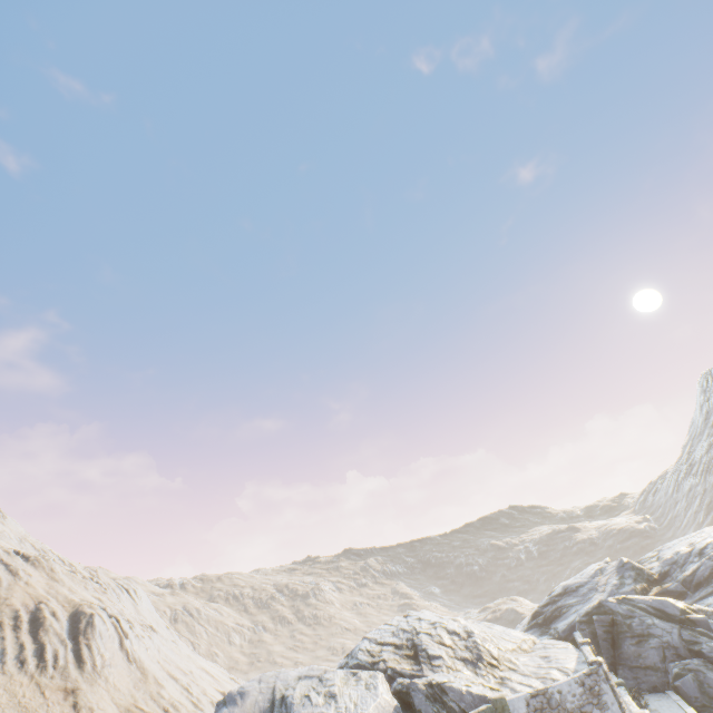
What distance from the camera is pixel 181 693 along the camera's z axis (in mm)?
32562

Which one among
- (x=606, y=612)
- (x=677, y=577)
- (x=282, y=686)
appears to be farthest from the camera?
(x=677, y=577)

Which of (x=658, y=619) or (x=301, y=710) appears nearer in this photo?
(x=301, y=710)

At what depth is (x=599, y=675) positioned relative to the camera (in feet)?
57.7

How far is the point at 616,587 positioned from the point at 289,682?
2718 centimetres

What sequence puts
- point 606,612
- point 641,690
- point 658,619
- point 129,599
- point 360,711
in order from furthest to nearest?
point 129,599
point 606,612
point 658,619
point 641,690
point 360,711

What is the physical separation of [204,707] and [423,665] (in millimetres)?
23618

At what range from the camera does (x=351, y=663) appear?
2333 cm

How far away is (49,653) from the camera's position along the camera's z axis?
29.7 metres

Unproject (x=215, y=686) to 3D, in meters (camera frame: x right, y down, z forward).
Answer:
(-15.22, 35.67, 38.50)

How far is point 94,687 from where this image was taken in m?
28.6

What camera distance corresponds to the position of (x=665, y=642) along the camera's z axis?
2262 centimetres

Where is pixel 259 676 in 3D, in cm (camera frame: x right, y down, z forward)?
(-571, 1877, 2089)

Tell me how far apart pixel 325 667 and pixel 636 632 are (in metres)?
20.8

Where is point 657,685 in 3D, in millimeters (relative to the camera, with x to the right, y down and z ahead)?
(18438, 20142, 21812)

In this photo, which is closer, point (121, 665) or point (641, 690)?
point (641, 690)

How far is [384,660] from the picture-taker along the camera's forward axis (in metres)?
23.0

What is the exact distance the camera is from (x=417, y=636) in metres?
25.9

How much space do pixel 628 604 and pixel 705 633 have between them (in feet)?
13.1

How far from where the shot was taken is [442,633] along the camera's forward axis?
2617 centimetres

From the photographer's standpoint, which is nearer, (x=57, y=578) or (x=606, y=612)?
(x=606, y=612)

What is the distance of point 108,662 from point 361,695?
27464mm

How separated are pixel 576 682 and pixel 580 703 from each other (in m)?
0.74
